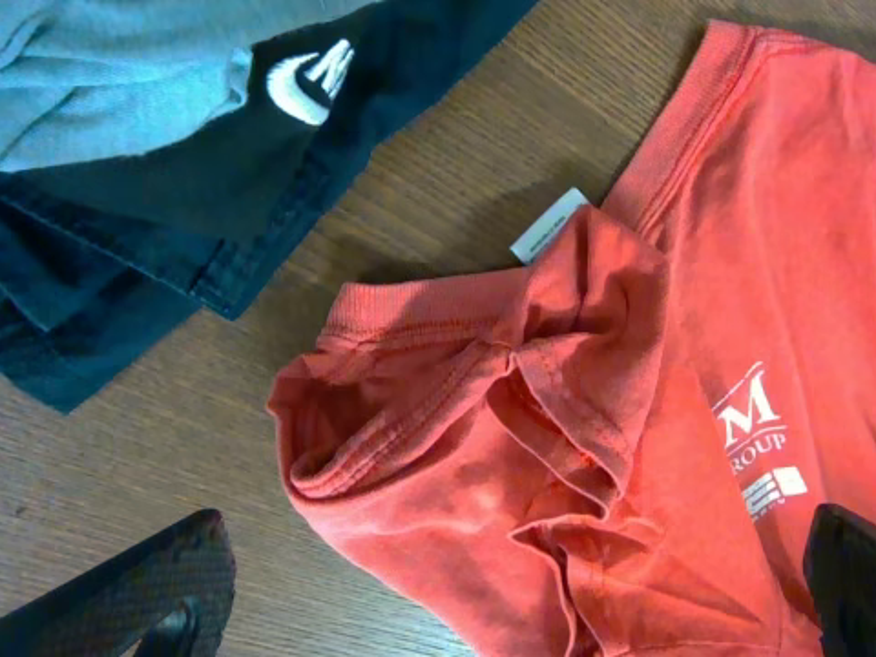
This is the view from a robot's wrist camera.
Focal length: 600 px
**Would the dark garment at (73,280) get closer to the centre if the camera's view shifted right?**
no

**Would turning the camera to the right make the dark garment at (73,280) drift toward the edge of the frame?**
yes

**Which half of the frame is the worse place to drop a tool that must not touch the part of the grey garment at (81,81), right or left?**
left

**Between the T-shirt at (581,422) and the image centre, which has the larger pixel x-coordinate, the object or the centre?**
the object

